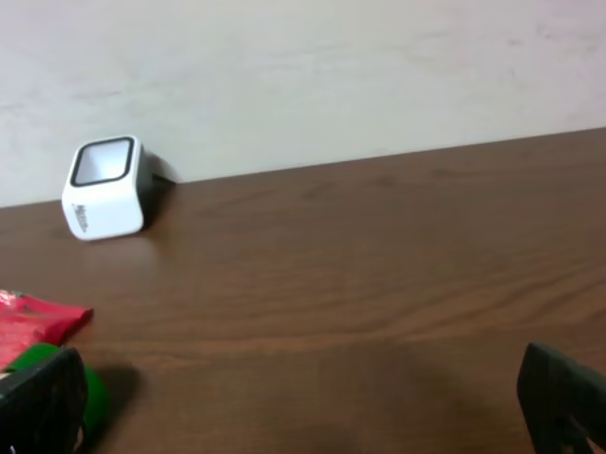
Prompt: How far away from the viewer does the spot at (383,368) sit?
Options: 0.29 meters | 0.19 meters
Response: 0.29 meters

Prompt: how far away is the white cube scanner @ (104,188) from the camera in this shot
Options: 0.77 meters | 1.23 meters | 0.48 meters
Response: 0.48 meters

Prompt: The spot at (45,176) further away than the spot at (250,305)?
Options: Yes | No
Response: Yes

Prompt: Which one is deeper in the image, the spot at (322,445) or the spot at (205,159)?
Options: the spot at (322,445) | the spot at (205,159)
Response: the spot at (205,159)

